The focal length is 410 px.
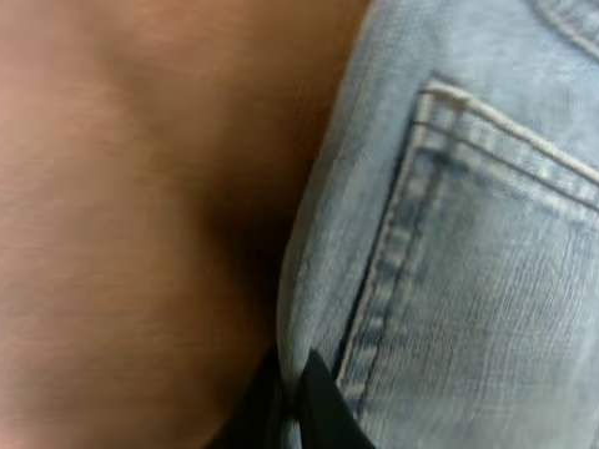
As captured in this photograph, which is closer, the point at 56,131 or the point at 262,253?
the point at 56,131

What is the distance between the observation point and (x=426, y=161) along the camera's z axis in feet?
0.353

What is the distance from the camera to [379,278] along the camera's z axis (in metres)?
0.108

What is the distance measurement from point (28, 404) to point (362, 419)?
0.084m

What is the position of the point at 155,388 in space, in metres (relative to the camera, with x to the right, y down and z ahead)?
(-0.032, 0.036, 0.088)

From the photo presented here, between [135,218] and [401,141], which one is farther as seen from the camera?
[401,141]

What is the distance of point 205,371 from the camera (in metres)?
0.092

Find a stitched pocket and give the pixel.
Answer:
(518,251)

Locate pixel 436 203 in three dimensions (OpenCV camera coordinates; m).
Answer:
(0.037, -0.006, 0.112)

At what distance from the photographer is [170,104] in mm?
78

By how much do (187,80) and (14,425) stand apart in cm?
7.6

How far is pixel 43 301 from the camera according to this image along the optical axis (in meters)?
0.076

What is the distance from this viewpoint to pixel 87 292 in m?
0.079

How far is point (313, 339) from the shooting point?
101 mm

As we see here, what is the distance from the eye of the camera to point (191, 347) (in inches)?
3.54

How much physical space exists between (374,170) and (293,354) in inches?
1.90

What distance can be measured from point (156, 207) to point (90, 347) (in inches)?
1.24
